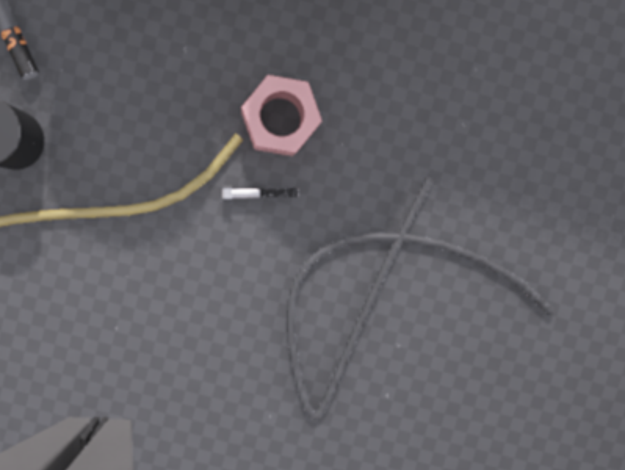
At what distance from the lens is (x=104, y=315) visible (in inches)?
13.75

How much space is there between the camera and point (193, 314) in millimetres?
356

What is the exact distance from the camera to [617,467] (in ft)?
1.287

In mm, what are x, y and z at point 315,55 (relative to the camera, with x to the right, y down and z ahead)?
(1, -103, 360)

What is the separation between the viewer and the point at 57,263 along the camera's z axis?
34.5 cm

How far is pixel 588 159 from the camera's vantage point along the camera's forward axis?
1.255 feet

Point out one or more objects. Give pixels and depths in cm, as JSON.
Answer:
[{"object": "battery", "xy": [13, 38], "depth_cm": 32.8}, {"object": "nut", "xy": [287, 93], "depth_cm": 34.2}, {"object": "bolt", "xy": [256, 193], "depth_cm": 35.1}]

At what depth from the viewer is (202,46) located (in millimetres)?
351

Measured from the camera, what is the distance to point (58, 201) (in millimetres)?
344

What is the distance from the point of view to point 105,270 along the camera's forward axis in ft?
1.143

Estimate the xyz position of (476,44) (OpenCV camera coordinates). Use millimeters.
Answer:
(94, -110, 372)

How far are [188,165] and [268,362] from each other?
126mm
